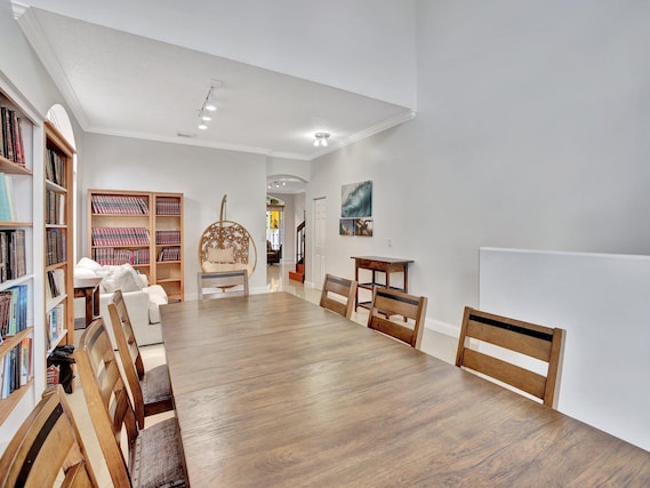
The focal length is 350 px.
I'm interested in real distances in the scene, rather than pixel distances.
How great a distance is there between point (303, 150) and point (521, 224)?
14.4 ft

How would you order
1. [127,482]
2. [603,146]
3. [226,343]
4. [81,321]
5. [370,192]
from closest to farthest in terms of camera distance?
[127,482], [226,343], [603,146], [81,321], [370,192]

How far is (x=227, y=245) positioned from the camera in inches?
238

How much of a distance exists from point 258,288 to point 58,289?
381 centimetres

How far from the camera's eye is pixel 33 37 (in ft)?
8.84

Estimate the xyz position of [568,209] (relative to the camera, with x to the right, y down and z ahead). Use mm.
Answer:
(2118, -299, 2953)

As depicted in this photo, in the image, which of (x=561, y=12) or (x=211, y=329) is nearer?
(x=211, y=329)

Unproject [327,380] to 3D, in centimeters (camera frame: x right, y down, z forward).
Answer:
(1, 49, 125)

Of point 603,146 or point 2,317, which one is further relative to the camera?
point 603,146

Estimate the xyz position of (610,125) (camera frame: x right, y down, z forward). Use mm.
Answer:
(2259, -940, 2672)

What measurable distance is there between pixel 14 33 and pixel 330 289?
2657 mm

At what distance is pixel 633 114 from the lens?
2546 mm

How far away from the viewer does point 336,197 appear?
633cm

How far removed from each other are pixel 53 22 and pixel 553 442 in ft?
12.5

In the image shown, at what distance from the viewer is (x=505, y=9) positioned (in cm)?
344

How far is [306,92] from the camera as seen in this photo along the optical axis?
386 cm

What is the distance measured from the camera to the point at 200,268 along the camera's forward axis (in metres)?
5.99

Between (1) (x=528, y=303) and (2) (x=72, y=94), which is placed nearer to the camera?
(1) (x=528, y=303)

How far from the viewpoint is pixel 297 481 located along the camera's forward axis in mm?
753

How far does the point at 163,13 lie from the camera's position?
2914 mm

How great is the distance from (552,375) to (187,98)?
4.31 metres

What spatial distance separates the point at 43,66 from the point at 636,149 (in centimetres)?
484

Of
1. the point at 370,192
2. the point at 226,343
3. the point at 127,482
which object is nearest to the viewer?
the point at 127,482
